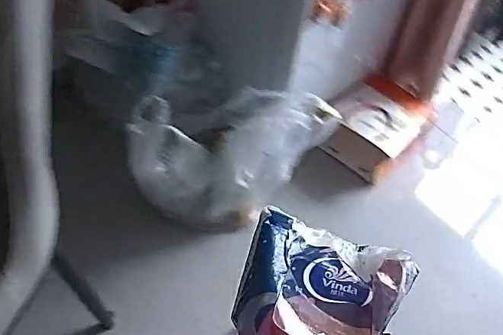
**Would the small cardboard box seen at (x=383, y=120) appear on the right or left if this photo were shown unmirrored?**
Right.

**After flipping this image so left swaps with right, is the small cardboard box seen at (x=383, y=120) on the left or right?**
Left.

